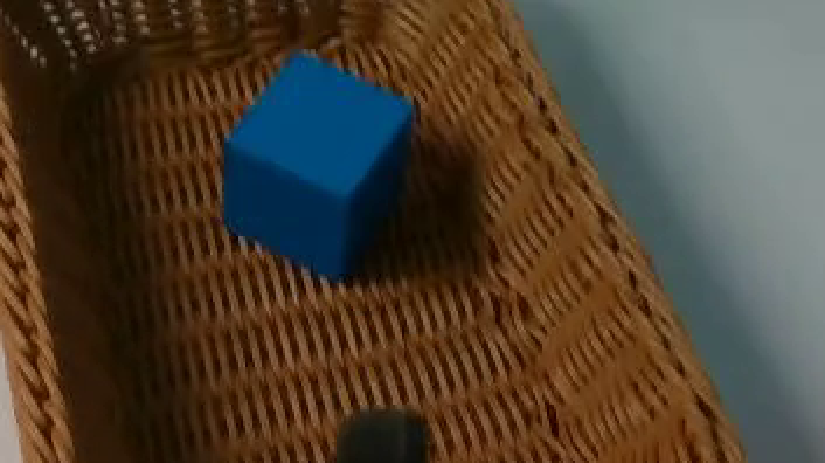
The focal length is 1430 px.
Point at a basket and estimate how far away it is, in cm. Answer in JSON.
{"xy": [601, 277], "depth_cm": 47.1}
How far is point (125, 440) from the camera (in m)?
0.463
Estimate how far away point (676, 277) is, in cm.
54.7
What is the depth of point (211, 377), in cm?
48.4
